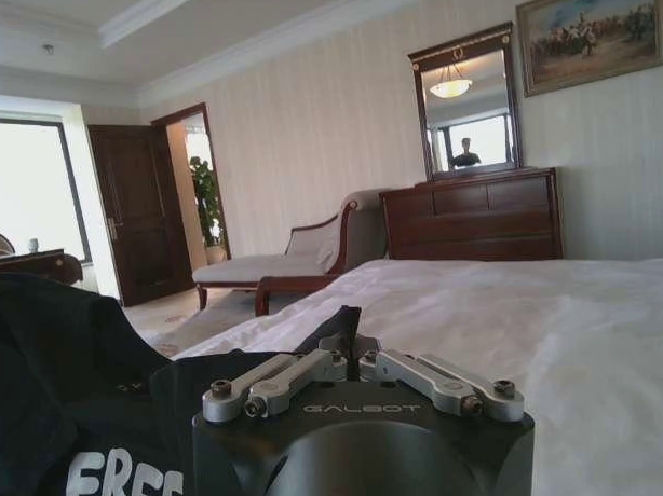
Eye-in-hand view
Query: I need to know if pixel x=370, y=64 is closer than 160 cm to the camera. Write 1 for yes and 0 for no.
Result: 0
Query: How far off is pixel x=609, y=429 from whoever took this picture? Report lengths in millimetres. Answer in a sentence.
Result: Seen from the camera, pixel x=609, y=429 lies at a depth of 430 mm.
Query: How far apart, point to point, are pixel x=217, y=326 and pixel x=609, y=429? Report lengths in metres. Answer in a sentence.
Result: The distance separating pixel x=217, y=326 and pixel x=609, y=429 is roughly 3.212 m.
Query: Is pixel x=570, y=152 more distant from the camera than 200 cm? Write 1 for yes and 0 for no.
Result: 1
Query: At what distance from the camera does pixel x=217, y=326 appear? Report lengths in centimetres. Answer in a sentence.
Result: Pixel x=217, y=326 has a depth from the camera of 337.8 cm.
